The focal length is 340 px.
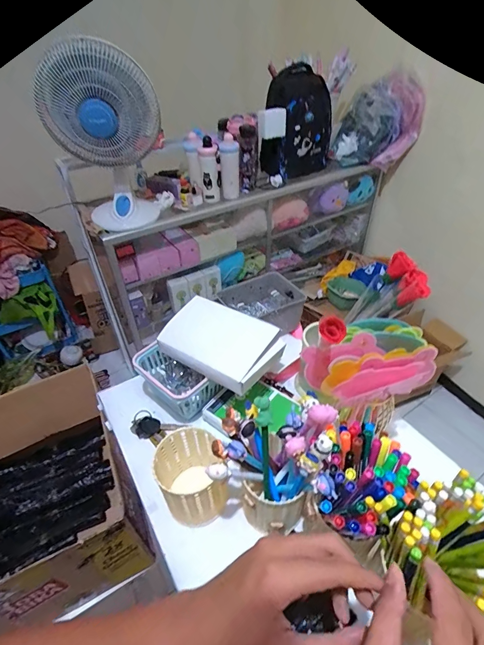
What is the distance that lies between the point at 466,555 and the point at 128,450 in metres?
0.44

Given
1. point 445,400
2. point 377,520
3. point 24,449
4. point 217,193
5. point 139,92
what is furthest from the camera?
point 445,400

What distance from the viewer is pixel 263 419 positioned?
14.87 inches

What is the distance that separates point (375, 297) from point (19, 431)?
0.83 meters

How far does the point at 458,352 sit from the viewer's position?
162.7 cm

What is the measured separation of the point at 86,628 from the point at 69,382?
60.5 cm

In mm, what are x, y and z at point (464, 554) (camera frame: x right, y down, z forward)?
(204, 212, 316)

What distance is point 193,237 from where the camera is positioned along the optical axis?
1446 millimetres

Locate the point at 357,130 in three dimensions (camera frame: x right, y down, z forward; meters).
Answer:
(0.586, -0.971, 1.743)

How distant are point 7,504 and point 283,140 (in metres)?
1.55

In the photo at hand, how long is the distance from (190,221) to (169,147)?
0.46 meters

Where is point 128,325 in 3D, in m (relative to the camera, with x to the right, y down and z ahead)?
(-0.650, 0.018, 1.974)

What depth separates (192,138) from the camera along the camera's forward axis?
1.39m

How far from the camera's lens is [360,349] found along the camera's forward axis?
43.0cm

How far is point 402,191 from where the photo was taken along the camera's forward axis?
6.010 feet

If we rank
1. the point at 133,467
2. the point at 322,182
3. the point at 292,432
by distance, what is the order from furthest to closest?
the point at 322,182, the point at 133,467, the point at 292,432

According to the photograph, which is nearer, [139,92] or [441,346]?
[139,92]

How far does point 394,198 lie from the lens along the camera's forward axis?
1.87 metres

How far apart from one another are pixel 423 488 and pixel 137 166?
1439mm

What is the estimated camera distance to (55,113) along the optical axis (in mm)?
926

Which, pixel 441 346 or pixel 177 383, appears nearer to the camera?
pixel 177 383

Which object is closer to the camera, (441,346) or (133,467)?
(133,467)

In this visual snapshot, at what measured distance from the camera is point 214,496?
408 mm
